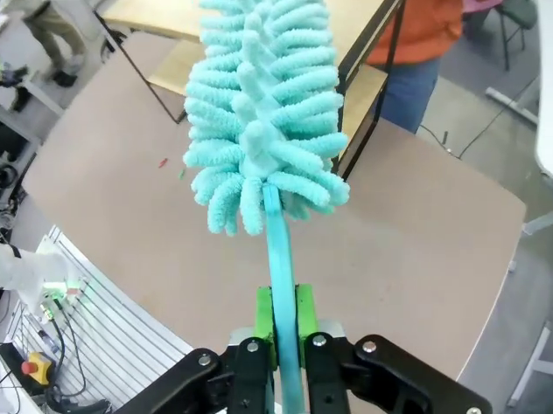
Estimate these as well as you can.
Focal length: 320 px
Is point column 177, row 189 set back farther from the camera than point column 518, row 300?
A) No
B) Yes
A
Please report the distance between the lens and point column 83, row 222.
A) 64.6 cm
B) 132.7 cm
A
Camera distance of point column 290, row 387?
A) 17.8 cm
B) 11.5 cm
B
